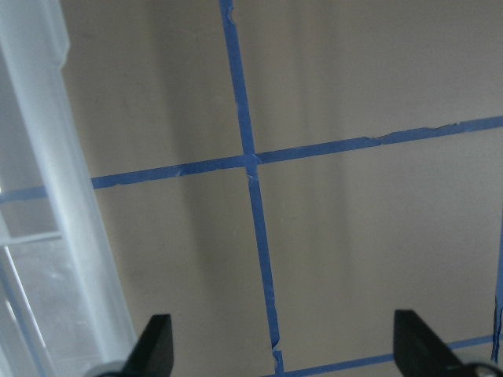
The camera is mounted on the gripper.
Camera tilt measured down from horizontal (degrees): 72°
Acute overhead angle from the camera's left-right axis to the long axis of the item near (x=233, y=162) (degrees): 8°
